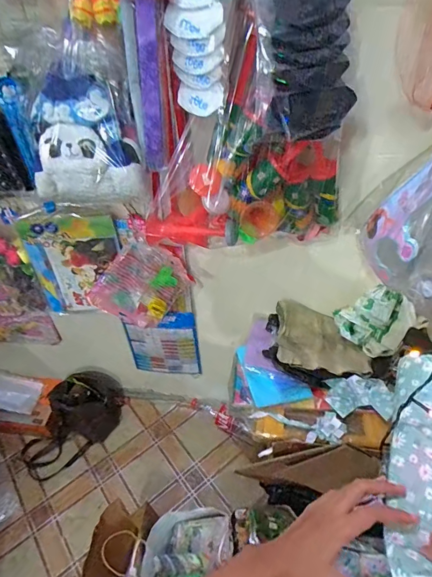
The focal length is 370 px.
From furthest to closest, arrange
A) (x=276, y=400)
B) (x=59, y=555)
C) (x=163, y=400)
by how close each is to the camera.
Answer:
(x=163, y=400) > (x=59, y=555) > (x=276, y=400)

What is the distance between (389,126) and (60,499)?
1499 millimetres

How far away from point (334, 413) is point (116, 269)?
67.5cm

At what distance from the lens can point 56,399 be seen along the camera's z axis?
1430mm

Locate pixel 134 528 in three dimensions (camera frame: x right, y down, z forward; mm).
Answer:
(-214, 632, 985)

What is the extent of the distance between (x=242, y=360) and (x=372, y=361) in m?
0.34

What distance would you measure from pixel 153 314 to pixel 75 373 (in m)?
0.60

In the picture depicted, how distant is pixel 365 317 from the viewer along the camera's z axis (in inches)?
36.58

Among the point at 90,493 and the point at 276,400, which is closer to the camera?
the point at 276,400

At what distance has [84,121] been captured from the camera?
66.0 centimetres

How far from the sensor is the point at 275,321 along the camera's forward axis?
102.3 centimetres

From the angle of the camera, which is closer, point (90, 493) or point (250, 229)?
point (250, 229)

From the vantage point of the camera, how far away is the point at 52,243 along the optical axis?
955 millimetres

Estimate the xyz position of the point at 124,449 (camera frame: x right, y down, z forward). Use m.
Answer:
(-0.349, 0.615, 1.424)

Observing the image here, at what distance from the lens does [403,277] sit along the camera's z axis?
0.62 metres

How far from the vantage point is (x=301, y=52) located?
0.56 metres

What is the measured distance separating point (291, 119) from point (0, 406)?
1486mm

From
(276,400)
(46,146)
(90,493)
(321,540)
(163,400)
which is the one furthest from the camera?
(163,400)

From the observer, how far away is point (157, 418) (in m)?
1.51

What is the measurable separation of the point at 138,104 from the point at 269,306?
25.86 inches

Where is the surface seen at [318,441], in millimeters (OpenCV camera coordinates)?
(245, 365, 892)

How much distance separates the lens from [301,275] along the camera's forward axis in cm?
103.7

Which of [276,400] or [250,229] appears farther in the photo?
[276,400]
